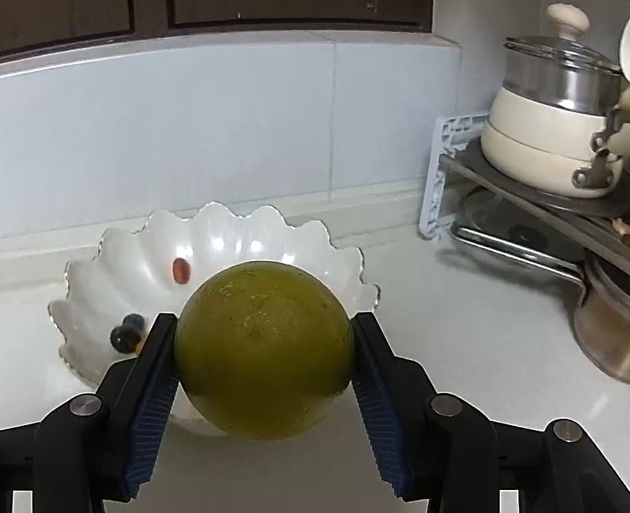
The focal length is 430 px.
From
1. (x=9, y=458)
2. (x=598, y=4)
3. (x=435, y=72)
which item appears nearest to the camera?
(x=9, y=458)

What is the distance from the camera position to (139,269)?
1.410ft

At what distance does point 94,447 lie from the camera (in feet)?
0.224

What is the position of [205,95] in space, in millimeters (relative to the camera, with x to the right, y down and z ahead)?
(-112, -167, 415)

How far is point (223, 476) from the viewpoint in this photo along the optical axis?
28.3 cm

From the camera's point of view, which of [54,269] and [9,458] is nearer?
[9,458]

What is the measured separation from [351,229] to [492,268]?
7.56 inches

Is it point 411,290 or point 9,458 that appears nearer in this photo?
point 9,458

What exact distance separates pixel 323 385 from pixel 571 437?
5.8 centimetres

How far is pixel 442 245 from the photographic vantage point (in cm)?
55.8

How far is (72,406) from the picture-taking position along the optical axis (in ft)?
0.244

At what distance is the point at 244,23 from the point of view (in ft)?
1.463

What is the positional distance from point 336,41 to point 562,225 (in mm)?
308

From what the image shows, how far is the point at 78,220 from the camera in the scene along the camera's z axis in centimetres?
43.3

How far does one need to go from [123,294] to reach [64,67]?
24.0 cm

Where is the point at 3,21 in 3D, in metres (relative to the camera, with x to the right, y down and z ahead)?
(-0.344, -0.254, 0.332)

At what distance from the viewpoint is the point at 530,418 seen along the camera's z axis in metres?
0.329

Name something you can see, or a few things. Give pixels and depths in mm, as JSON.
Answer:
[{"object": "green citrus", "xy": [264, 349], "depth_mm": 94}]
